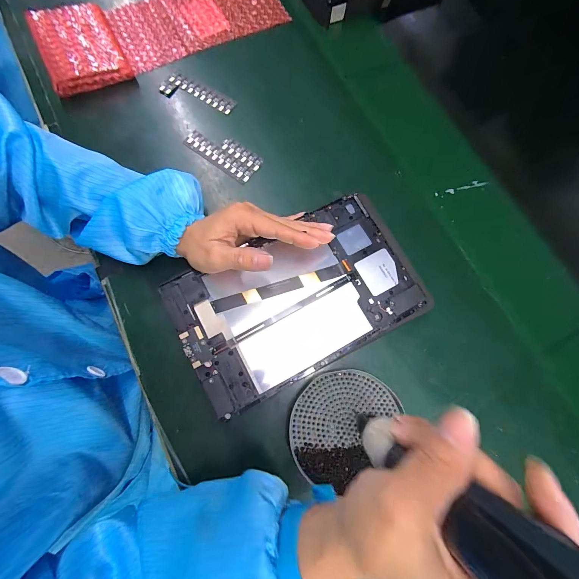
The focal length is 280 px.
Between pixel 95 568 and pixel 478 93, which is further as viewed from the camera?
pixel 478 93

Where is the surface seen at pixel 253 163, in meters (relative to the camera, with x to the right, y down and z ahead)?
(-0.045, -0.158, 0.353)

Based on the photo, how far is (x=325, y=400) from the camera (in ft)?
0.934

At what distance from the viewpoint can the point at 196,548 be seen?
7.54 inches

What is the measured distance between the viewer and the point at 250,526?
0.180m

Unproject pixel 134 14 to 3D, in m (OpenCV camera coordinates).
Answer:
(-0.221, -0.391, 0.403)

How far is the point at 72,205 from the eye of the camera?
0.274 m

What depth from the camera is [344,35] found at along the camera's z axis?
43.8 centimetres

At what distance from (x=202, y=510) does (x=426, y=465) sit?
0.585ft

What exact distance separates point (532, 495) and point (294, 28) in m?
0.572

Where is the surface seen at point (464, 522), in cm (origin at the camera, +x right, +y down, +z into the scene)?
(7.8, 10.4, 12.3)

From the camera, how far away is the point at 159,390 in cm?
28.6

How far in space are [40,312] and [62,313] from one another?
1.8 cm

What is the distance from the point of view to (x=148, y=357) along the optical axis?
0.980ft

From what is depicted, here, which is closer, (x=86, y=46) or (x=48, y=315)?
(x=48, y=315)

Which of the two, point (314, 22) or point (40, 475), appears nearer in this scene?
point (40, 475)

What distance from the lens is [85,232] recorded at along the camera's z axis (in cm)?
27.3

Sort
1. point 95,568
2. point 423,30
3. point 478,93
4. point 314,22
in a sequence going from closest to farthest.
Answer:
point 95,568
point 314,22
point 423,30
point 478,93

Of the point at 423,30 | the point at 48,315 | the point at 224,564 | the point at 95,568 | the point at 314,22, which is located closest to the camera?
the point at 224,564

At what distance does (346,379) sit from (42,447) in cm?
28.1

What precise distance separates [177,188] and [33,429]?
24.3 cm

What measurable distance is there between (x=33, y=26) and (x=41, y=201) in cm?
25.6

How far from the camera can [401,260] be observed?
305mm
